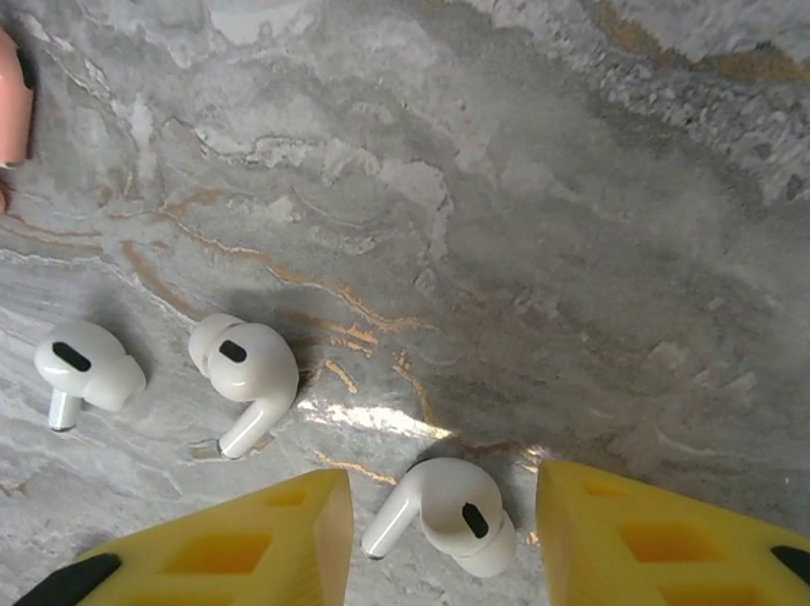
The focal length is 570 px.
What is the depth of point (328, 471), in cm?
8.8
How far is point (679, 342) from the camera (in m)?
0.089
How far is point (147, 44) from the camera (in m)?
0.109
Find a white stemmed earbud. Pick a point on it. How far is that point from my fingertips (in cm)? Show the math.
Where the fingertips would meet: at (444, 490), depth: about 9.4 cm
White stemmed earbud: at (87, 367), depth: about 11.9 cm
Forward = object depth - fingertip depth = 11.9 - 9.4 = 2.5 cm
Right of the fingertips: about -7.6 cm
Down from the fingertips: about -1.6 cm
Total distance = sqrt(forward^2 + right^2 + down^2) = sqrt(2.5^2 + (-7.6)^2 + (-1.6)^2) = 8.2 cm
